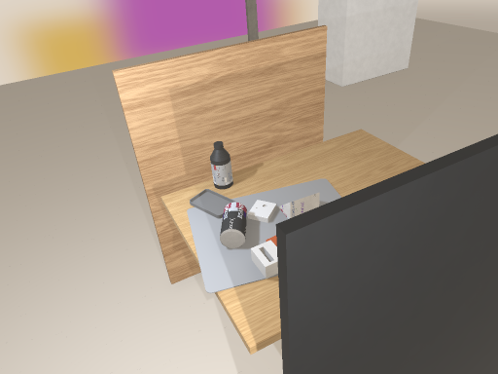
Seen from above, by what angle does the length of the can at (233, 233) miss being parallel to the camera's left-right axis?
Approximately 88°
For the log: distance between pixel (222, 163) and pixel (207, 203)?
Approximately 13.0 centimeters
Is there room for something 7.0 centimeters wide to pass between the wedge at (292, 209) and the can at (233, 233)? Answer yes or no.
Yes
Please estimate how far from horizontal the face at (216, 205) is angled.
Approximately 0°
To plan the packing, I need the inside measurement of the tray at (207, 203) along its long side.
Approximately 12.7 centimeters
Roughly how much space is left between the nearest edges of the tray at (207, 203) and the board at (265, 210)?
Approximately 5.6 centimeters
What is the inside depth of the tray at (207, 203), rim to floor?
Approximately 1.1 centimeters
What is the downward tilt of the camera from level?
Approximately 34°
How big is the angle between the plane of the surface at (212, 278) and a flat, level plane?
Approximately 0°
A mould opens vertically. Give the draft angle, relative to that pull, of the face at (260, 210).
Approximately 89°
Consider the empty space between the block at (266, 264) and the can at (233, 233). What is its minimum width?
Approximately 4.4 centimeters
